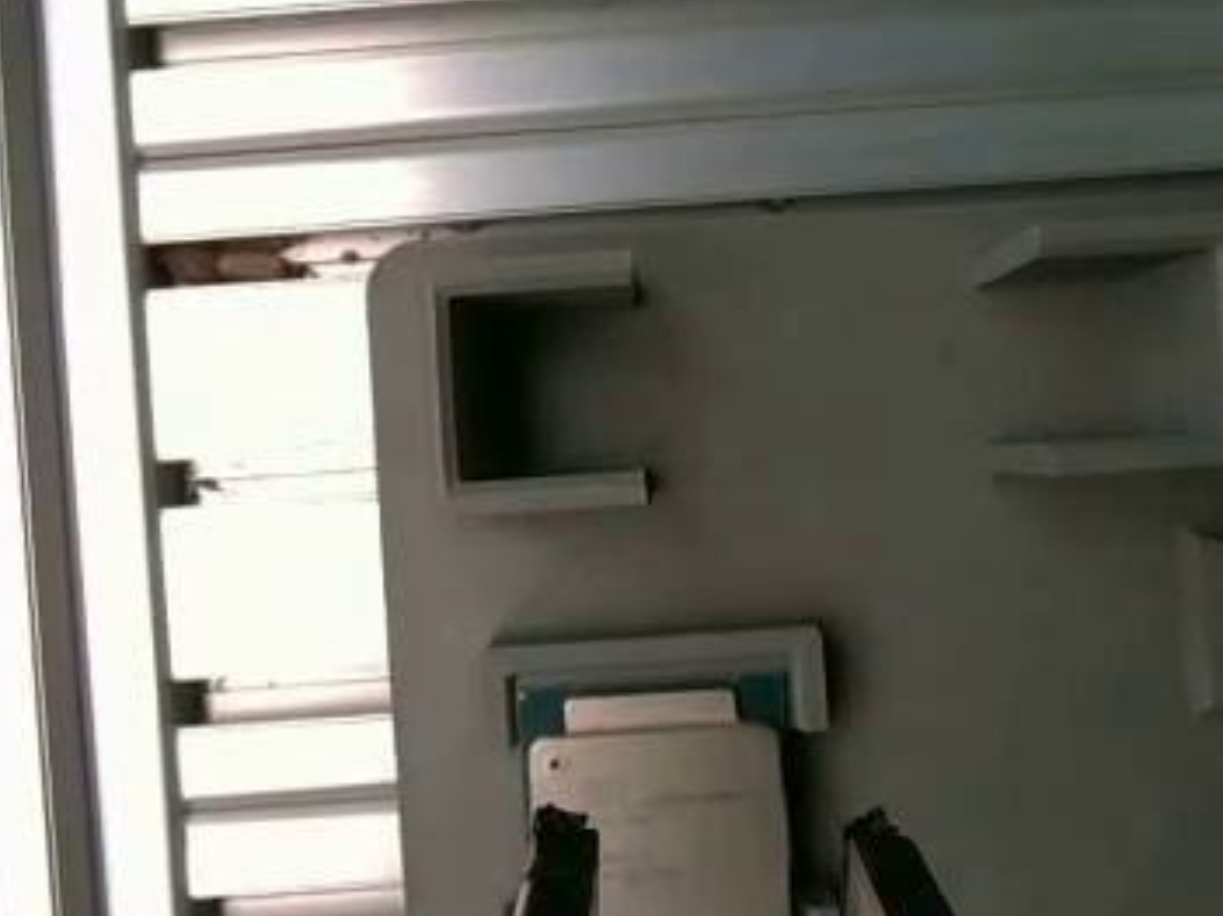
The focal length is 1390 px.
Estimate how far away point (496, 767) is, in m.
0.244
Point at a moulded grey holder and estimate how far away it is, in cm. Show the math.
Pixel: (1158, 290)
Edge pixels: (1107, 220), (1126, 470)
Span in pixels = √((1126 - 1107)² + (470 - 220)²) = 251 px
Real span ≈ 3.8 cm
Distance = focal length × real span / span in pixels = 1390 × 3.8 / 251 = 21.0 cm
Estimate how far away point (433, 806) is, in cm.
24.4
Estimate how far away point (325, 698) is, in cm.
25.2
